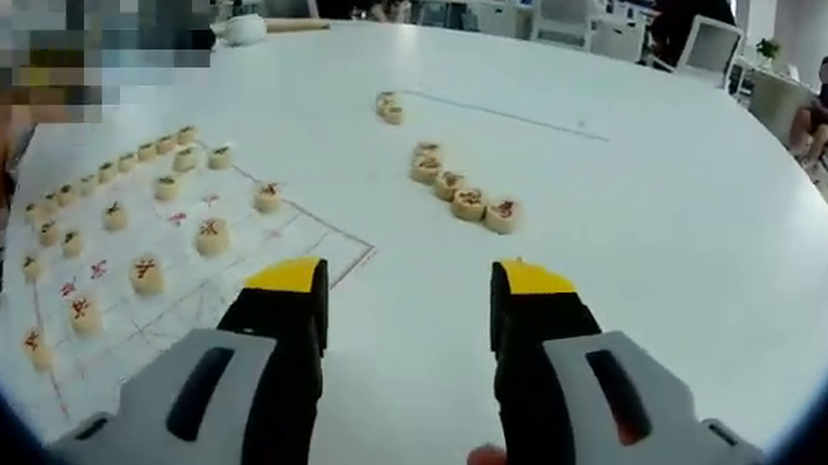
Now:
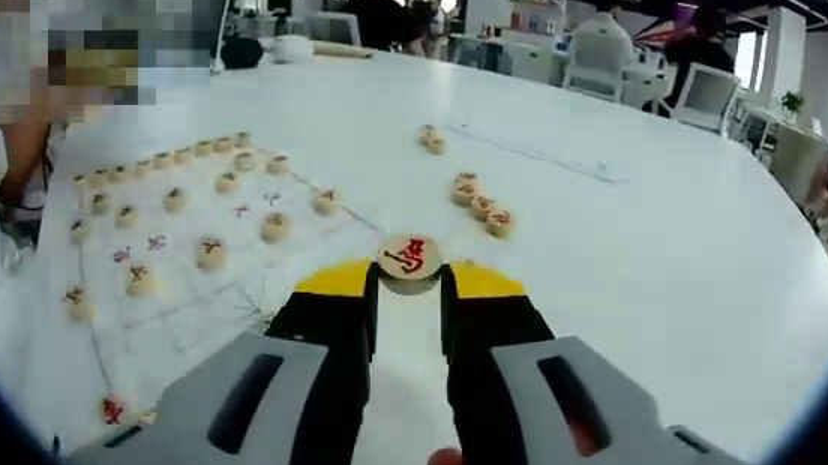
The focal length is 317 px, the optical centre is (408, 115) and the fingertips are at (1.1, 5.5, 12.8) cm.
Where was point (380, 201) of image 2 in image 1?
[330, 188]
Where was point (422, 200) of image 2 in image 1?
[379, 179]
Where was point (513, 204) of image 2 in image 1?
[483, 180]
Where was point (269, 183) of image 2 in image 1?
[209, 182]
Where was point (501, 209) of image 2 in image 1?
[471, 186]
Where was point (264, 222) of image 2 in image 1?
[200, 232]
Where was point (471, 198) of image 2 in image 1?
[435, 175]
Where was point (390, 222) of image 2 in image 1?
[341, 213]
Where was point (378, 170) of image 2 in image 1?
[329, 150]
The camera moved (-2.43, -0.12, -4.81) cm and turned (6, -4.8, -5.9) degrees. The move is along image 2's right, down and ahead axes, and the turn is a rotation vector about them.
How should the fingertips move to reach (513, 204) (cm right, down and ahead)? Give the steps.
Match in image 1: (483, 180)
Lens distortion: too large to triangulate
Depth by eye ~ 30.7 cm
Right of the camera ~ 10.9 cm
Down from the camera ~ 9.3 cm
Offset = (right, down, depth) - fingertips = (10.9, 9.3, 30.7) - (1.1, 5.5, 12.8) = (9.8, 3.8, 17.9) cm
Is that point where the fingertips would close? no
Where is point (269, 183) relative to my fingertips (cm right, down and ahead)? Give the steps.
Match in image 1: (209, 182)
Lens distortion: too large to triangulate
Depth by eye ~ 30.2 cm
Right of the camera ~ -14.4 cm
Down from the camera ~ 7.1 cm
Offset = (right, down, depth) - fingertips = (-14.4, 7.1, 30.2) - (1.1, 5.5, 12.8) = (-15.5, 1.6, 17.4) cm
Is that point where the fingertips would close? no
